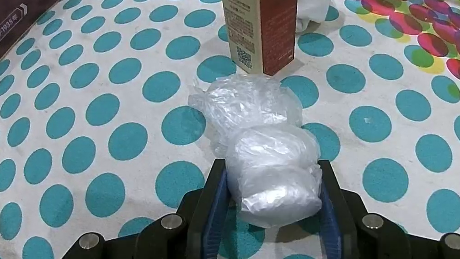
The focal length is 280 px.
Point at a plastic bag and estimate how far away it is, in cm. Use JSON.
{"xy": [273, 173], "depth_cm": 9.6}
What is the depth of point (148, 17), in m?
0.21
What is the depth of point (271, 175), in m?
0.10
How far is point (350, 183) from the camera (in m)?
0.12
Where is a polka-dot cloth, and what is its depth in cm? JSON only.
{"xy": [436, 109], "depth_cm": 15.3}
